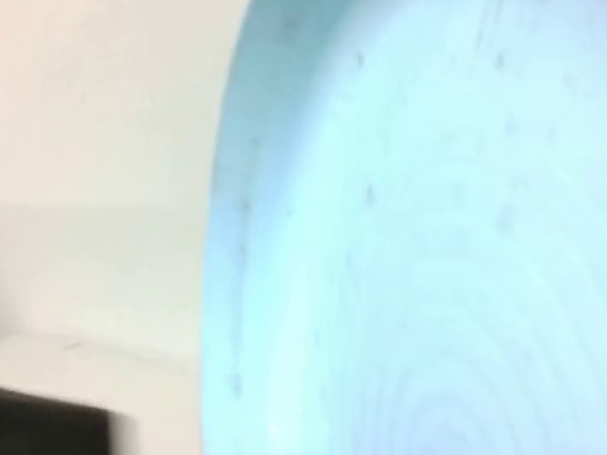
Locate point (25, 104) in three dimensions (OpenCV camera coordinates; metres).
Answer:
(-0.276, -0.122, 0.988)

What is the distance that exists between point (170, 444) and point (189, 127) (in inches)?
12.44

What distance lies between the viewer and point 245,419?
250 mm

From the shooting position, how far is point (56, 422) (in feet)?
0.825

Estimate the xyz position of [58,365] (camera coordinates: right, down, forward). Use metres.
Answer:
(-0.297, 0.167, 1.193)

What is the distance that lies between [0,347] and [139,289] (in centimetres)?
31.7

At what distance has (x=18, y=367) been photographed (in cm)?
121.4

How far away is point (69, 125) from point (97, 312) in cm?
24.3

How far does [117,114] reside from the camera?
93.1 centimetres

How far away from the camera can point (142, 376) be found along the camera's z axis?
111.6 centimetres

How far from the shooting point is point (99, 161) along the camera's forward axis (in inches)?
38.67

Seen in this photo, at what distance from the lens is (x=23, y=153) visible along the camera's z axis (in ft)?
3.384

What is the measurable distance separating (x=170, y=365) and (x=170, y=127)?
1.079ft

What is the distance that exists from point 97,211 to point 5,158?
0.396 ft

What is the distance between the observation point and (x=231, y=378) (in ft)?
0.825

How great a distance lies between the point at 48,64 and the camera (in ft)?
3.082

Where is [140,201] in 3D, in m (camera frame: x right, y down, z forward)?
(-0.162, -0.026, 0.986)

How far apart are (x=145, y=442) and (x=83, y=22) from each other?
41.2 cm
